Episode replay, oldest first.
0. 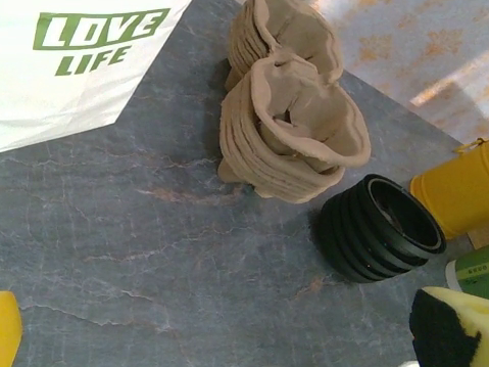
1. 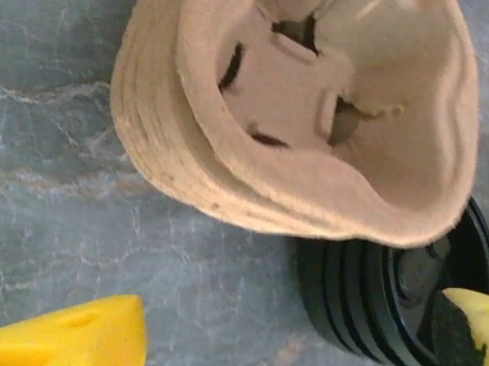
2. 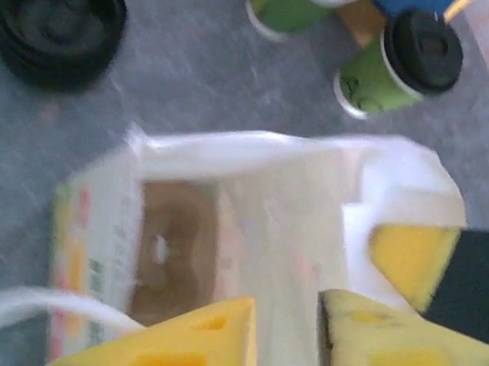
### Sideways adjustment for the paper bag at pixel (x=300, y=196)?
Right: 0.006 metres

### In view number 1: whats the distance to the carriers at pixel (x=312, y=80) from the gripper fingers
About 0.113 metres

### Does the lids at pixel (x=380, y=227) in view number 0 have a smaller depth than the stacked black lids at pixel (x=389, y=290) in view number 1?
No

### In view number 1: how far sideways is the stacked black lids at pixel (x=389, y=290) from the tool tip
Right: 0.041 metres

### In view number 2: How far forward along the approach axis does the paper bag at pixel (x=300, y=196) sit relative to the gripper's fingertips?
About 0.120 metres

